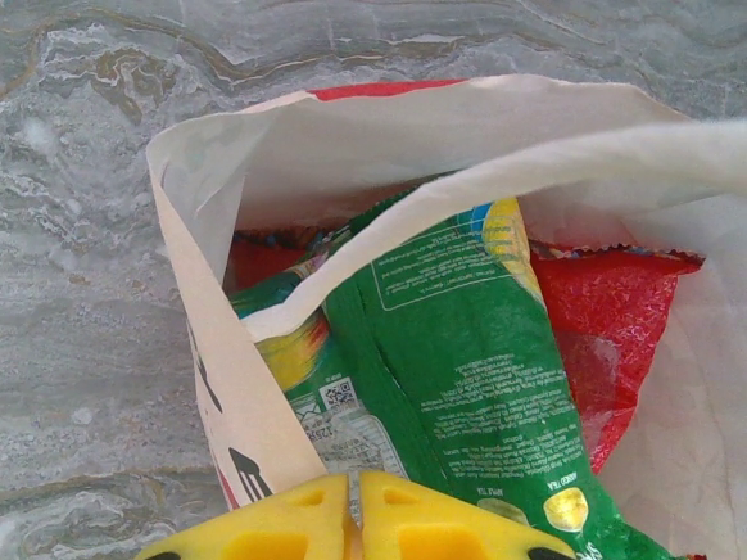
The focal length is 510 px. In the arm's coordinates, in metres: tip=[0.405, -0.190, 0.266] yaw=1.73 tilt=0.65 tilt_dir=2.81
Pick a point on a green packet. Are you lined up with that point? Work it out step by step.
Green packet: at (465, 347)
Going straight down, the gripper lands at: (220, 406)
Error right in the image ≈ 0.050 m
Error up in the image ≈ 0.030 m
Image right, in the arm's axes = (cos(yaw), sin(yaw)) = (cos(1.73), sin(1.73)) = (-0.159, 0.987)
Image up, in the arm's axes = (-sin(yaw), cos(yaw)) = (-0.987, -0.159)
Move = error right × image right + error up × image up = 0.050 × (-0.159, 0.987) + 0.030 × (-0.987, -0.159) = (-0.038, 0.045) m
Goal = tip + move = (0.405, -0.190) + (-0.038, 0.045) = (0.367, -0.145) m
Distance to move = √((-0.038)² + 0.045²) = 0.059 m
Lined up (within 0.02 m)? 0.059 ≥ 0.02, so no
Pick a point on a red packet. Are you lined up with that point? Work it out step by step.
Red packet: at (619, 321)
Going straight down, the gripper lands at: (220, 406)
Error right in the image ≈ 0.119 m
Error up in the image ≈ 0.041 m
Image right, in the arm's axes = (cos(yaw), sin(yaw)) = (cos(1.73), sin(1.73)) = (-0.159, 0.987)
Image up, in the arm's axes = (-sin(yaw), cos(yaw)) = (-0.987, -0.159)
Move = error right × image right + error up × image up = 0.119 × (-0.159, 0.987) + 0.041 × (-0.987, -0.159) = (-0.059, 0.111) m
Goal = tip + move = (0.405, -0.190) + (-0.059, 0.111) = (0.346, -0.079) m
Distance to move = √((-0.059)² + 0.111²) = 0.126 m
Lined up (within 0.02 m)? 0.126 ≥ 0.02, so no
